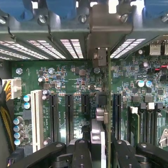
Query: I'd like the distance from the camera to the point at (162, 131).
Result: 17.8 centimetres
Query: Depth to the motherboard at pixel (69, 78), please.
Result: 18.1 centimetres
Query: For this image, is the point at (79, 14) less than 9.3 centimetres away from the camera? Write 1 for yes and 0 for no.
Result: 1
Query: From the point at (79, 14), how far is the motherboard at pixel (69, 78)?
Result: 11.7 centimetres
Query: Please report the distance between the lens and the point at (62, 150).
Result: 9.4 centimetres
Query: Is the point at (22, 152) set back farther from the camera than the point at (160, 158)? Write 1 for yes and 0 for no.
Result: 1
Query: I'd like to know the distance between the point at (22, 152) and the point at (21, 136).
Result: 2.1 centimetres
